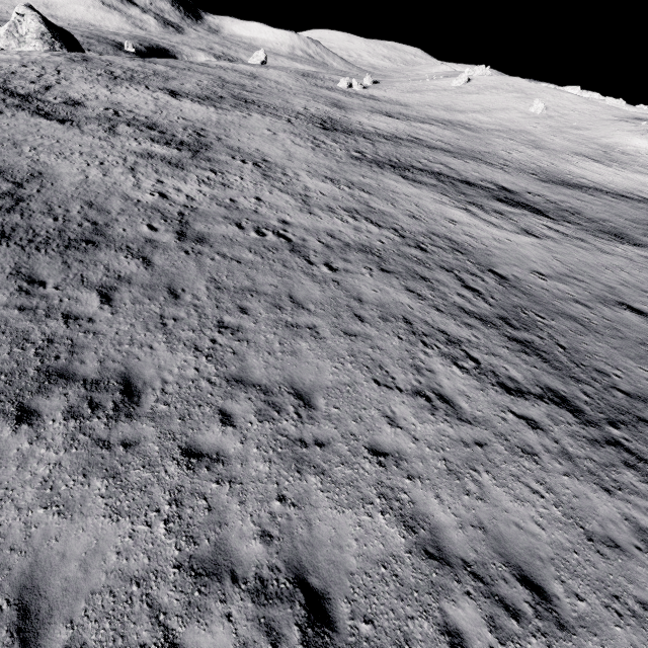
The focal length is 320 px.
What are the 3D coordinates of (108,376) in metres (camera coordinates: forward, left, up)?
(7.98, 5.30, -1.28)

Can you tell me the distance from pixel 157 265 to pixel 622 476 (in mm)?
15368

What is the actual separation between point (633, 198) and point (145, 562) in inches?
2128

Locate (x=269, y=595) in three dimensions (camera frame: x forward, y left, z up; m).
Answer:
(5.30, 0.89, -4.45)

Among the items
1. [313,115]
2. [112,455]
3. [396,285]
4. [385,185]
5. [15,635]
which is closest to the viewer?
[15,635]

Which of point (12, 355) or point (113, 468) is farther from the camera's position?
point (12, 355)

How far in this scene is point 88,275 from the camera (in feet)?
35.3

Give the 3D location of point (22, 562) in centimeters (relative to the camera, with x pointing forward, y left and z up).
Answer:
(513, 477, -377)

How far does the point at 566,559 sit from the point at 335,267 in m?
11.2

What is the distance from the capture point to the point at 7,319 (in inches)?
346

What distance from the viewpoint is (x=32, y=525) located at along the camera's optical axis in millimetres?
5496

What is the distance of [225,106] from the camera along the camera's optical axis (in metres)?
39.4

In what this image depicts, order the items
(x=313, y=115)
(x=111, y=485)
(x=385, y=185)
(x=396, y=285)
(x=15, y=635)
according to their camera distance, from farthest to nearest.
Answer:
1. (x=313, y=115)
2. (x=385, y=185)
3. (x=396, y=285)
4. (x=111, y=485)
5. (x=15, y=635)

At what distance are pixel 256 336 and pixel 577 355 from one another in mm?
11602

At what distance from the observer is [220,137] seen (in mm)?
27734

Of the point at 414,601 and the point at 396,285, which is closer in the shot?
the point at 414,601

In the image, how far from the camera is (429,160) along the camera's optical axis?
3516cm

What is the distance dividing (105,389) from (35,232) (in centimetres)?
880

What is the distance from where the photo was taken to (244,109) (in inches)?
1576

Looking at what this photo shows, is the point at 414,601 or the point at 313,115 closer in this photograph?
the point at 414,601

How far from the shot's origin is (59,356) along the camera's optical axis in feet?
26.8

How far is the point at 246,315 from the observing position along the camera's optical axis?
34.7ft

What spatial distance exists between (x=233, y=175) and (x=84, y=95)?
23659 millimetres
